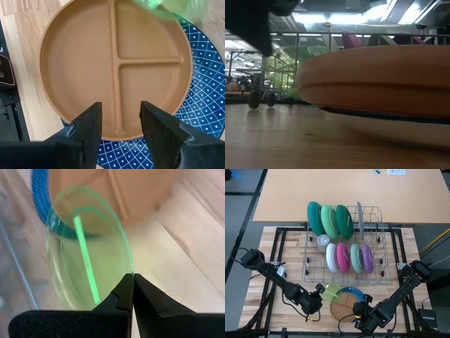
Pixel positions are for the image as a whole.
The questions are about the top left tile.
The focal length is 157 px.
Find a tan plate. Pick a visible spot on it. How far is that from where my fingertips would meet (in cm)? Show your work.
Where the fingertips would meet: at (123, 108), depth ~ 10.9 cm
Tan plate: at (116, 67), depth ~ 18.9 cm
Ahead = object depth - fingertip depth = 18.9 - 10.9 = 8.0 cm
Right of the fingertips ~ -0.2 cm
Down from the fingertips ~ -3.5 cm
Total distance = sqrt(ahead**2 + right**2 + down**2) = sqrt(8.0**2 + (-0.2)**2 + (-3.5)**2) = 8.7 cm
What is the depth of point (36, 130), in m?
0.20
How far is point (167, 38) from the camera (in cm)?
20.5
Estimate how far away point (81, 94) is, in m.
0.19
